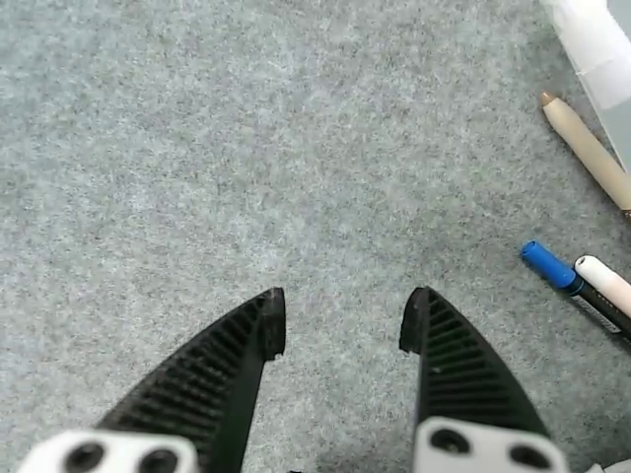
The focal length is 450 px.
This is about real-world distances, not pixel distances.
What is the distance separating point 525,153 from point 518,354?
0.325 ft

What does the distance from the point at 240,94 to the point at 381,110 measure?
0.225 feet

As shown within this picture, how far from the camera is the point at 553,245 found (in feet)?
0.721

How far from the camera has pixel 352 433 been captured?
0.752 ft

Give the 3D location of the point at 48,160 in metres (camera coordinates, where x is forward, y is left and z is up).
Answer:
(0.223, 0.126, 0.036)

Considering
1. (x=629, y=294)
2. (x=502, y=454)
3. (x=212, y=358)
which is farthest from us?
(x=629, y=294)

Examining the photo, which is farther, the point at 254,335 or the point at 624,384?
the point at 624,384

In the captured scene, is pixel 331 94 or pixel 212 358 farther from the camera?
pixel 331 94

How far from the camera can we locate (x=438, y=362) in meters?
0.098

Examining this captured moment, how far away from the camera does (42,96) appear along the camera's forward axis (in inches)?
8.68

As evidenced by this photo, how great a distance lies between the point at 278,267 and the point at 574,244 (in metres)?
0.145

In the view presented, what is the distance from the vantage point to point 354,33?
0.214 m

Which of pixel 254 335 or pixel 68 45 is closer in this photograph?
pixel 254 335

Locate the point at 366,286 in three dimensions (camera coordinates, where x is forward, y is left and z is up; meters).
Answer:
(0.223, -0.031, -0.027)

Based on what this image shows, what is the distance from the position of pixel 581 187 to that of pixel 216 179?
0.177m

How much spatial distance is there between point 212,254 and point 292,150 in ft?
0.214

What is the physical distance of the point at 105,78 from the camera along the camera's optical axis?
0.219m

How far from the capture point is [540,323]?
0.223 meters

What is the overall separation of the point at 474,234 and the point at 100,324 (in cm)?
19.2

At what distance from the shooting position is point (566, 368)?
22.4 cm

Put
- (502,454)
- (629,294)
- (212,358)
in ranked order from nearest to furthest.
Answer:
(502,454)
(212,358)
(629,294)

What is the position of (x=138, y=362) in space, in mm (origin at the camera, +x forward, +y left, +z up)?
(229, 84, -66)

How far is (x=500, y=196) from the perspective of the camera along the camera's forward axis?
219mm
